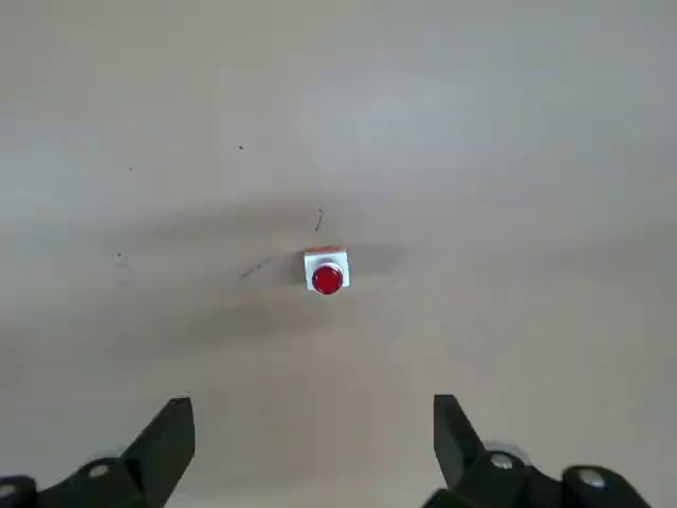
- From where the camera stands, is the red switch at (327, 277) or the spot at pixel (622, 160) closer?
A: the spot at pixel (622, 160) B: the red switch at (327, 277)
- B
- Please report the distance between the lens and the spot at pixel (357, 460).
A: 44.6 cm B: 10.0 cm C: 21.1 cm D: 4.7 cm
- A
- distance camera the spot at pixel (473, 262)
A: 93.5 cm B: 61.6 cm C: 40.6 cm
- C
